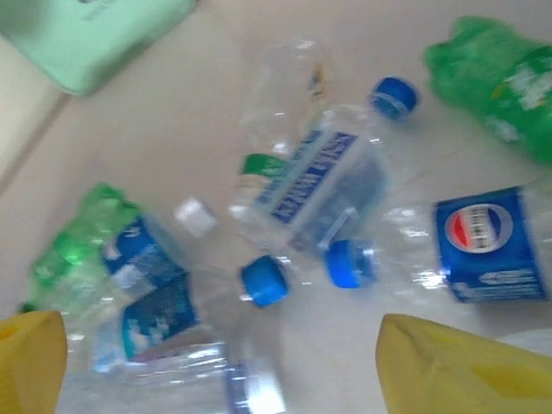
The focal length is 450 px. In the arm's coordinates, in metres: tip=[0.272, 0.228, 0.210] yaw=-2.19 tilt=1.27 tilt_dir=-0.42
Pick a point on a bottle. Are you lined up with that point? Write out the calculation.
Bottle: at (521, 85)
Spot straight below the gripper: below the image
Offset right in the image ≈ 0.111 m
Offset up in the image ≈ 0.169 m
Image right, in the arm's axes = (cos(yaw), sin(yaw)) = (cos(-2.19), sin(-2.19)) = (-0.580, -0.814)
Image up, in the arm's axes = (-sin(yaw), cos(yaw)) = (0.814, -0.580)
Move = offset right × image right + offset up × image up = 0.111 × (-0.580, -0.814) + 0.169 × (0.814, -0.580) = (0.073, -0.188) m
Target = tip + move = (0.272, 0.228) + (0.073, -0.188) = (0.345, 0.040) m
Distance to move = √(0.073² + (-0.188)²) = 0.202 m
Lined up (within 0.02 m)? 0.202 ≥ 0.02, so no
